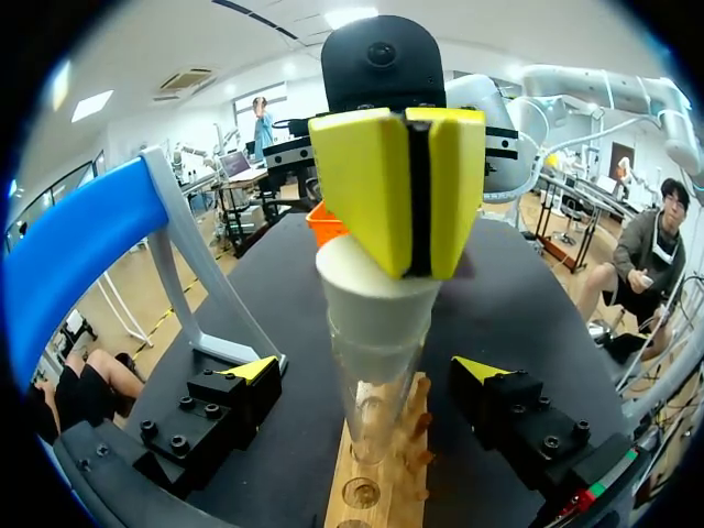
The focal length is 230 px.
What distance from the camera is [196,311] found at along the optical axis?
1.122 ft

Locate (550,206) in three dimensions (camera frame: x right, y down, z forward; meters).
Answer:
(1.988, -0.730, 1.809)

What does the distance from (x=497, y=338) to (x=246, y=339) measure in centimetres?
31.6

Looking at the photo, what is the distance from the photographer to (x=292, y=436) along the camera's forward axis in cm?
18.9

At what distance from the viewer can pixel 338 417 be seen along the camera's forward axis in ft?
0.684

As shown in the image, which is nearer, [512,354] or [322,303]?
[512,354]

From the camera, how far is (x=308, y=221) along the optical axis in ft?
1.319

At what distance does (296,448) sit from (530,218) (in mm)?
3550

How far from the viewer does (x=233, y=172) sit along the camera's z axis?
5.503 ft

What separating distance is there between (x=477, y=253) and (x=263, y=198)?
2306 mm

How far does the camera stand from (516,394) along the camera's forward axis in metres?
0.058

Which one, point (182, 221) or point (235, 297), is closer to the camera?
point (182, 221)

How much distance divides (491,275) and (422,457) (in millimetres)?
358

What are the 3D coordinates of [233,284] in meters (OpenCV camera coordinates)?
(-0.252, 0.018, 0.406)

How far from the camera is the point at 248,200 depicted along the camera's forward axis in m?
2.618

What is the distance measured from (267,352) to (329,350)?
79 millimetres

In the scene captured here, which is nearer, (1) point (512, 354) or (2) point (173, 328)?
(1) point (512, 354)

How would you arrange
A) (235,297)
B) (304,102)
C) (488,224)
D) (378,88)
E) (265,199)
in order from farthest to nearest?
(304,102), (265,199), (488,224), (235,297), (378,88)

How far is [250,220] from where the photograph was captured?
7.411 feet

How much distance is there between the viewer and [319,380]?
0.248m

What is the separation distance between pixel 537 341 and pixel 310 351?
0.318 metres

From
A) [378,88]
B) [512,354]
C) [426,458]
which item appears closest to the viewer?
[378,88]

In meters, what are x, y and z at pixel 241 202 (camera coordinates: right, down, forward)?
(-1.513, -0.896, 2.526)
